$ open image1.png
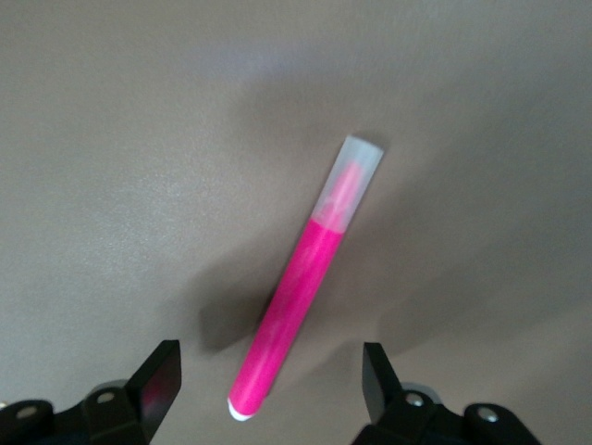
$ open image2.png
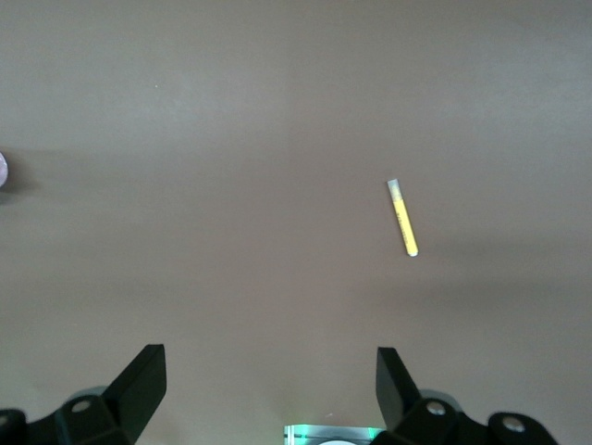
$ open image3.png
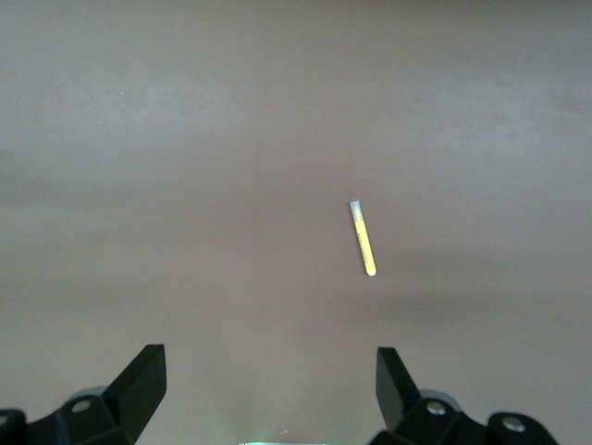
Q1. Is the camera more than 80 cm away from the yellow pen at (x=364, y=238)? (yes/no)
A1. No.

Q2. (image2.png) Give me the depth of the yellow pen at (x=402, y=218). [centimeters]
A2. 59.6 cm.

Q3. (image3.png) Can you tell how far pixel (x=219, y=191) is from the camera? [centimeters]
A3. 59.9 cm.

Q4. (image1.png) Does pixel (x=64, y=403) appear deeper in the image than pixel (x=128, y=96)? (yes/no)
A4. Yes.

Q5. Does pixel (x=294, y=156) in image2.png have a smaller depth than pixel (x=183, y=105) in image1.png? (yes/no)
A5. No.

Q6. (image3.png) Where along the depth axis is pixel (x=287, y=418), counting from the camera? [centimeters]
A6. 66.9 cm.

